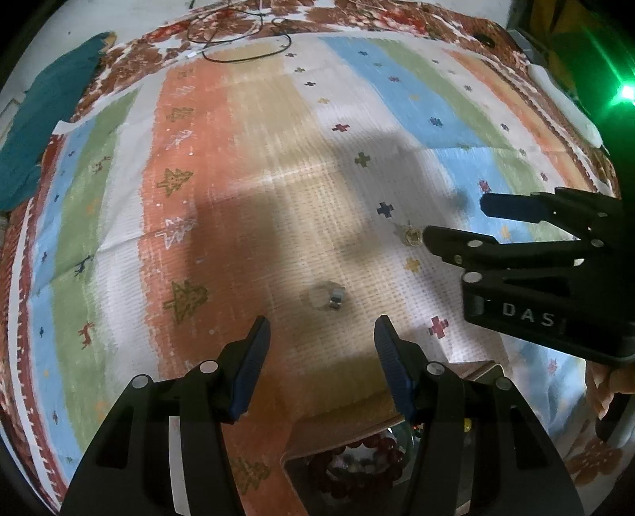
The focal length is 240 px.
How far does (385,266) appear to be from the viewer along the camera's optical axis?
0.198 meters

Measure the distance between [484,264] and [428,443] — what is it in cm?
7.7

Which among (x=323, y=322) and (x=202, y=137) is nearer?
(x=323, y=322)

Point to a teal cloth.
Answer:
(43, 127)

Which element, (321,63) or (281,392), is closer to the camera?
(281,392)

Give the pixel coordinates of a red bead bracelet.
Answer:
[359, 464]

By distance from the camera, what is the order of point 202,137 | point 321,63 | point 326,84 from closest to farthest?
point 202,137, point 326,84, point 321,63

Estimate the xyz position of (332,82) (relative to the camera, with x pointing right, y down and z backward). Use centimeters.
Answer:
(1.6, -25.9, -28.3)

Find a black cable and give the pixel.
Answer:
(237, 35)

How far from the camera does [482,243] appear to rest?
0.311ft

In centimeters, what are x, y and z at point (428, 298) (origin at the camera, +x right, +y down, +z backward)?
(9.0, 3.1, -19.1)

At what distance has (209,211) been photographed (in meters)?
0.205

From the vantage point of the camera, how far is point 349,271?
0.640ft

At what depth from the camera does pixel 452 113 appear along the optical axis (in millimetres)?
281

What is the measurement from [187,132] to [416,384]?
32.9 cm

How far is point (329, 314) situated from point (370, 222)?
3.48 inches

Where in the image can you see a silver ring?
[329, 299]

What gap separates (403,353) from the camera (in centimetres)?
8.8

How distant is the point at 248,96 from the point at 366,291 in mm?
291

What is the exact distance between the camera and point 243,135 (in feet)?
0.783

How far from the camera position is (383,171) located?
227 millimetres
